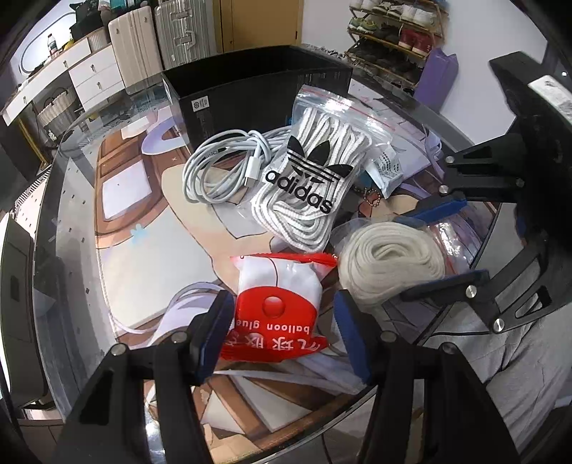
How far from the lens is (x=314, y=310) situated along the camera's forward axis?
11.0cm

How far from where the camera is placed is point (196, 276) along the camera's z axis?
13.7 cm

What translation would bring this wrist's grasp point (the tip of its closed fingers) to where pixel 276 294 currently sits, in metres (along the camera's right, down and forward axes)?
(-0.004, -0.005, -0.019)

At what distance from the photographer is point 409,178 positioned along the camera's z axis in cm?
19.5

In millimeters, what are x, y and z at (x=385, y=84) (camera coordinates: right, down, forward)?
(213, -326, 343)

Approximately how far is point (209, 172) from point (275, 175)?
0.269ft

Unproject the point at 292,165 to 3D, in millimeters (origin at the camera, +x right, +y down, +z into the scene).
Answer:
(5, -46, 132)

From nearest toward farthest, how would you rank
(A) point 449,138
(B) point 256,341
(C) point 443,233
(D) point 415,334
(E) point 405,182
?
1. (B) point 256,341
2. (D) point 415,334
3. (C) point 443,233
4. (E) point 405,182
5. (A) point 449,138

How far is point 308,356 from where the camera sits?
0.117 meters

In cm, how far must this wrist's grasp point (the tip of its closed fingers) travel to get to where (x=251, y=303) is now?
2.8

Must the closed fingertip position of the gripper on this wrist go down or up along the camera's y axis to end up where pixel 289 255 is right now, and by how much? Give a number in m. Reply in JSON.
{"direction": "up", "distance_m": 0.025}

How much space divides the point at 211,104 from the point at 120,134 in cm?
20.2

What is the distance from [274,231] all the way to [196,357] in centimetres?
8.9

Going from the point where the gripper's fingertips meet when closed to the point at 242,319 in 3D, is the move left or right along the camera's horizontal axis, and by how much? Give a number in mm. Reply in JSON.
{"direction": "left", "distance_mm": 21}

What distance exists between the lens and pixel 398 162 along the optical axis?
17.4 centimetres

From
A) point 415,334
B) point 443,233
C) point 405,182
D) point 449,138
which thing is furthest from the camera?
point 449,138

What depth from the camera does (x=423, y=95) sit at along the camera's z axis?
0.936m

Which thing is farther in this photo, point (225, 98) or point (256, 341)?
point (225, 98)

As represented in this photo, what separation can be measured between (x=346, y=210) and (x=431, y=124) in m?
0.275

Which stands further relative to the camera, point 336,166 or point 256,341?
point 336,166

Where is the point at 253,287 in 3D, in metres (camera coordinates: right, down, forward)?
(-0.017, 0.026, 0.112)

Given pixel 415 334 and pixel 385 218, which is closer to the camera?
pixel 415 334

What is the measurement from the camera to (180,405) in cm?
4.2

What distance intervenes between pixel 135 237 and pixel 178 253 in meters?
0.046

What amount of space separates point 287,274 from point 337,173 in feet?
0.225

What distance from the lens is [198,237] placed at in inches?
5.96

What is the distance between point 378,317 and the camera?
12.9 centimetres
